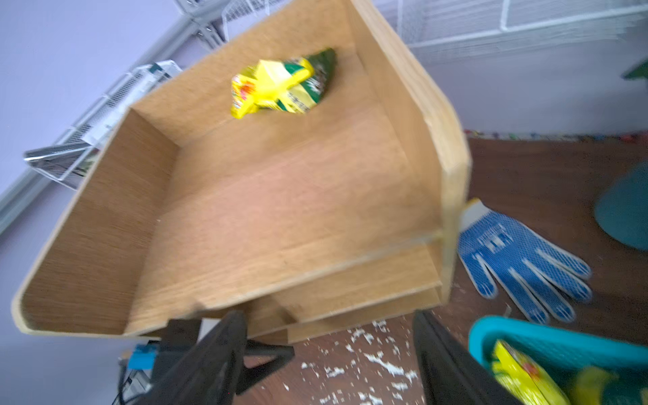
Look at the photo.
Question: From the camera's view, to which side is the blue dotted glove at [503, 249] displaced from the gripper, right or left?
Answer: Right.

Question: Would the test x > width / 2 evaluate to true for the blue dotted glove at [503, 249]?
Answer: Yes.

